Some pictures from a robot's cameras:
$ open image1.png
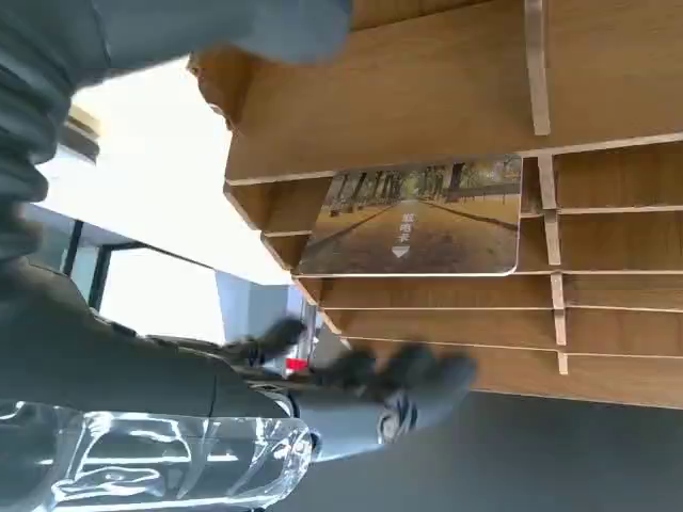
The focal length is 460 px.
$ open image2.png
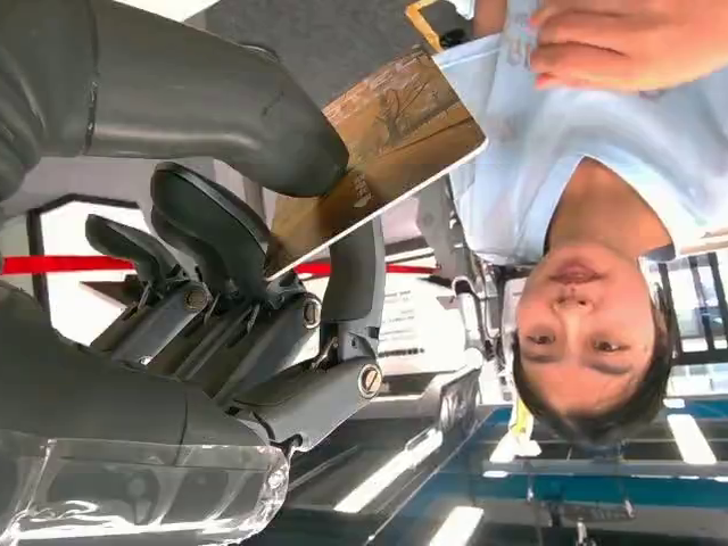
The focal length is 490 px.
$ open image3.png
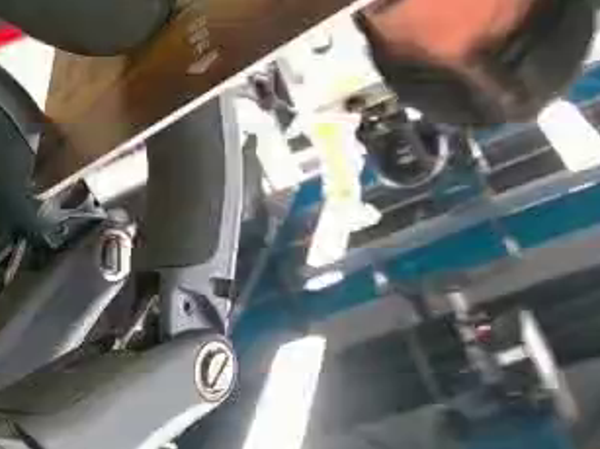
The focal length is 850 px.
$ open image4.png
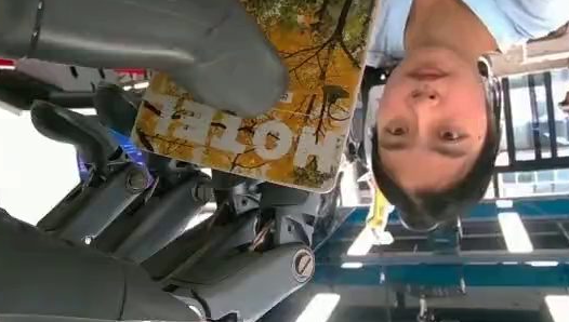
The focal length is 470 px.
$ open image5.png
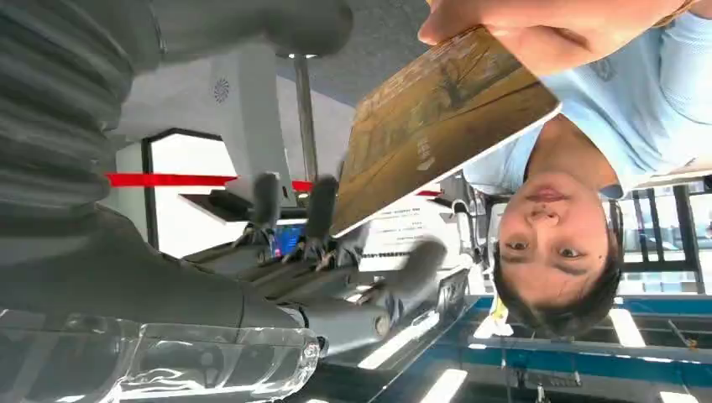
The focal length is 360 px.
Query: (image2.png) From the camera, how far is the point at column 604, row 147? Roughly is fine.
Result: Approximately 621 mm.
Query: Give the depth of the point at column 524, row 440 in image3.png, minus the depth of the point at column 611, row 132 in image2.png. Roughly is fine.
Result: 1498 mm.
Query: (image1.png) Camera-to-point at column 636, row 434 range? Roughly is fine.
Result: Approximately 231 mm.
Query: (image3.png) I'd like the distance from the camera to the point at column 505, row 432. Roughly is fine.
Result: Approximately 2144 mm.
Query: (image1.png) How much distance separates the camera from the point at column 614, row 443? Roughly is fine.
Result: Approximately 233 mm.
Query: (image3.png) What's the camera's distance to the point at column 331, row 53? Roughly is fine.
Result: Approximately 1948 mm.
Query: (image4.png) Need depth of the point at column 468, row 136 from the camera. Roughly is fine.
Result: Approximately 598 mm.
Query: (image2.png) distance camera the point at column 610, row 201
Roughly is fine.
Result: Approximately 627 mm.
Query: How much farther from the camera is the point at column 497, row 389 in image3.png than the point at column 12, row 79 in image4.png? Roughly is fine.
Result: 998 mm.
